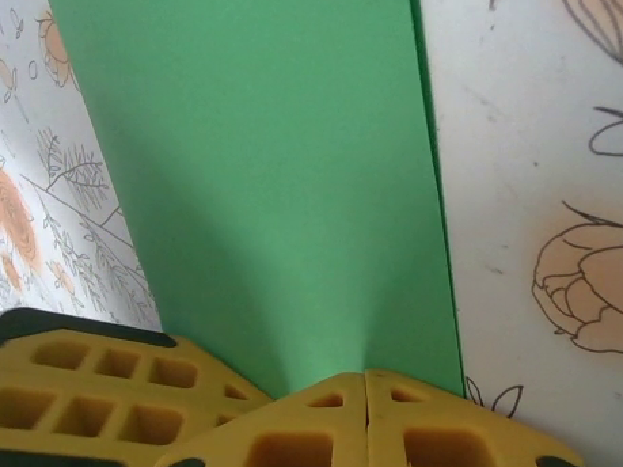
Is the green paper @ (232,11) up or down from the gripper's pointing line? Up
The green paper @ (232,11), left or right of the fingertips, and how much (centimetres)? Left 2.2cm
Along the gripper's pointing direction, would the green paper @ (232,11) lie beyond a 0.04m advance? No
